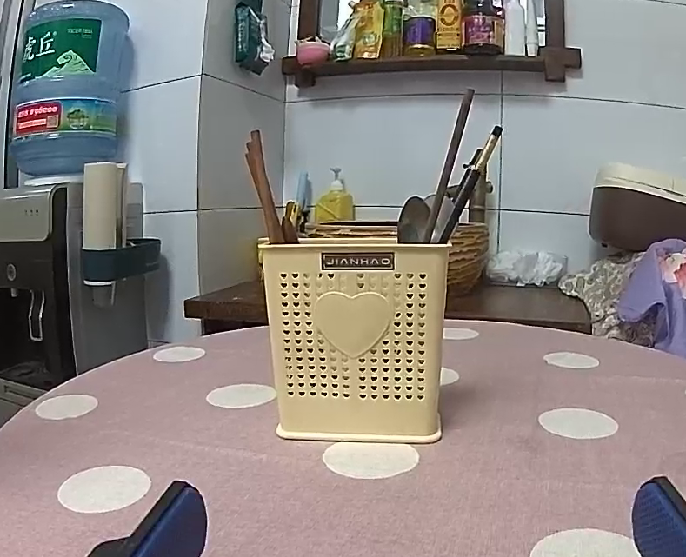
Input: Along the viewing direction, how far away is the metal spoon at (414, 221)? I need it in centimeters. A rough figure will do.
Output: 42 cm
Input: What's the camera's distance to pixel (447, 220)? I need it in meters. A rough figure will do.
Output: 0.40 m
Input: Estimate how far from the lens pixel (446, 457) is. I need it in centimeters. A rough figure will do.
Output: 37 cm
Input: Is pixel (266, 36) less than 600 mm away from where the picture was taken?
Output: no
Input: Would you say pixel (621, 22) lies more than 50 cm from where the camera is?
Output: yes
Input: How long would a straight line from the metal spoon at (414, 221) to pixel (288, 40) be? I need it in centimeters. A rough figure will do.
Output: 120 cm
